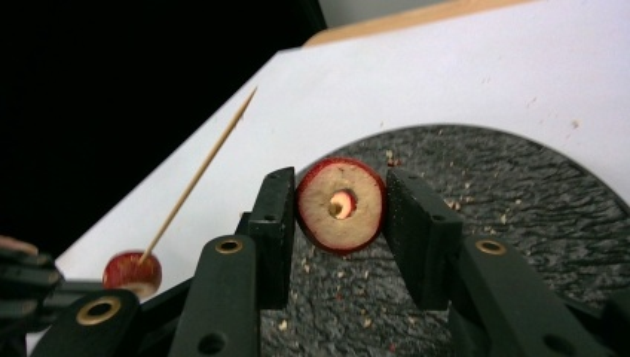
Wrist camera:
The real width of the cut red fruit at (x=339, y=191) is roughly 2.6 centimetres.
